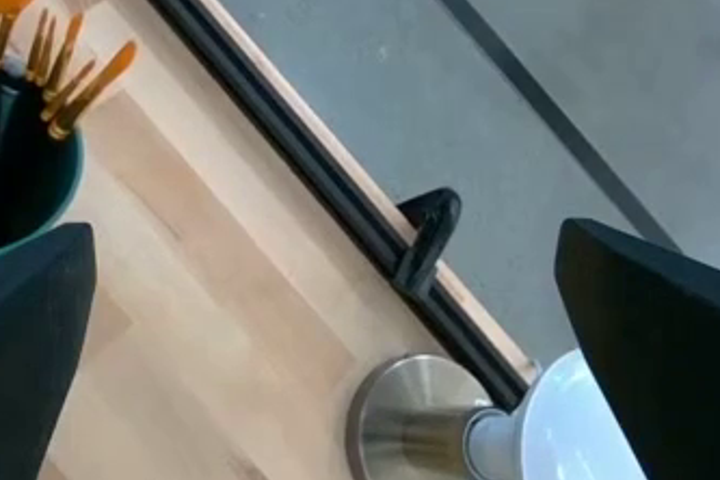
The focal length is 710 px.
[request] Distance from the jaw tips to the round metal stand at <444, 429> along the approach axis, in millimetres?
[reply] 212 millimetres
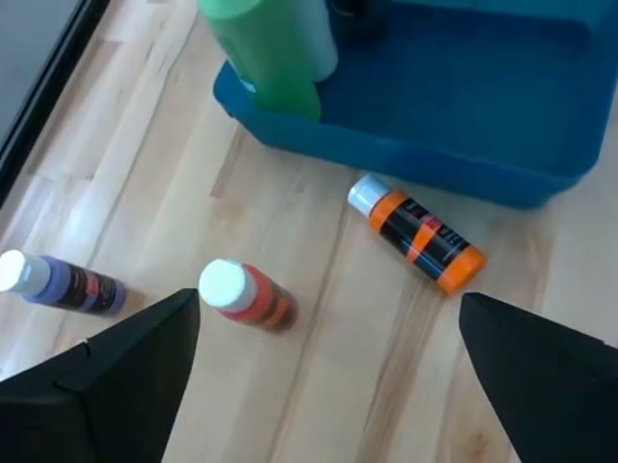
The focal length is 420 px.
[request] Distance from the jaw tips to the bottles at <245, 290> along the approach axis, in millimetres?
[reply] 102 millimetres
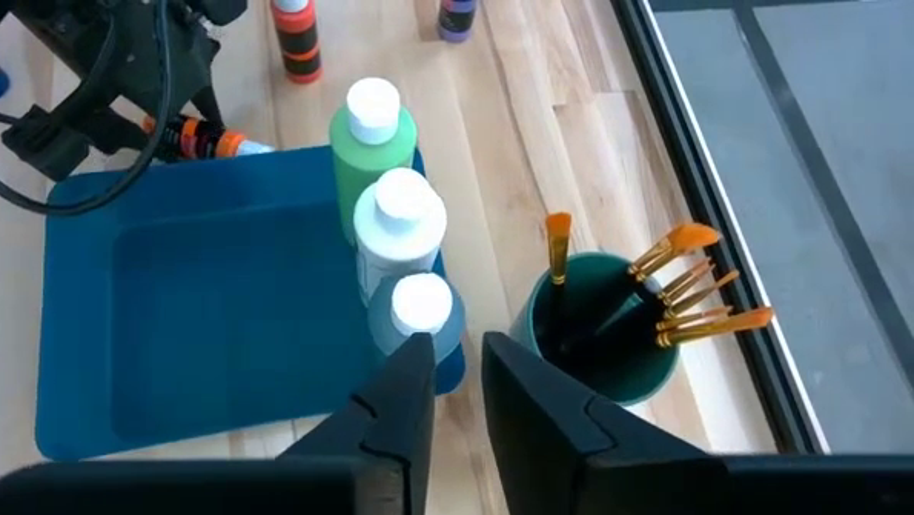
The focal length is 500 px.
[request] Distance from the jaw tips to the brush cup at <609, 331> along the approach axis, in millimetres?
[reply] 181 millimetres
